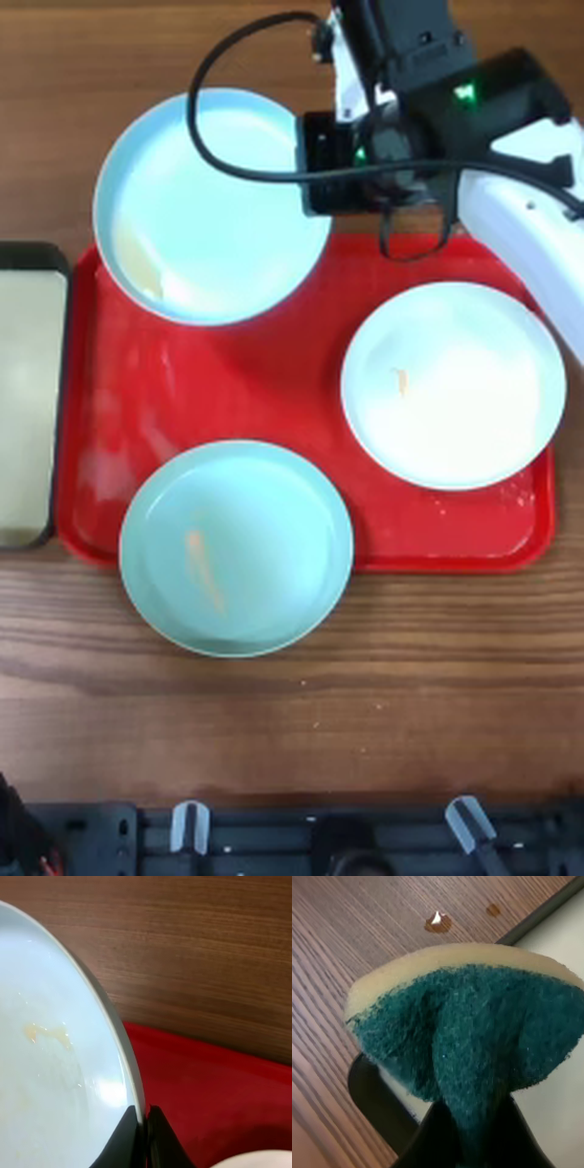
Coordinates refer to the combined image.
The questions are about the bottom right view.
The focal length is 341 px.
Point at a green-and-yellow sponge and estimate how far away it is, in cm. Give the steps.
Pixel: (471, 1018)
Edges: (404, 1085), (544, 957)
Apparent size = sqrt((544 - 404)**2 + (1085 - 957)**2) = 190 px
Real size ~ 4.6 cm
Depth = focal length * real size / apparent size = 341 * 4.6 / 190 = 8.3 cm
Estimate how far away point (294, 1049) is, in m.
0.265
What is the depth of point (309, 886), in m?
0.259
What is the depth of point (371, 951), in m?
0.258
